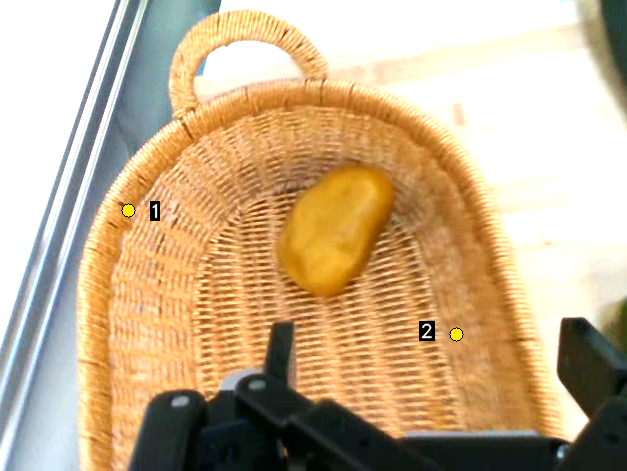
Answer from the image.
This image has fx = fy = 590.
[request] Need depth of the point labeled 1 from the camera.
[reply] 406 mm
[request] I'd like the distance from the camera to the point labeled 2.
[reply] 383 mm
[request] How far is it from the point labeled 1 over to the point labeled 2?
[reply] 234 mm
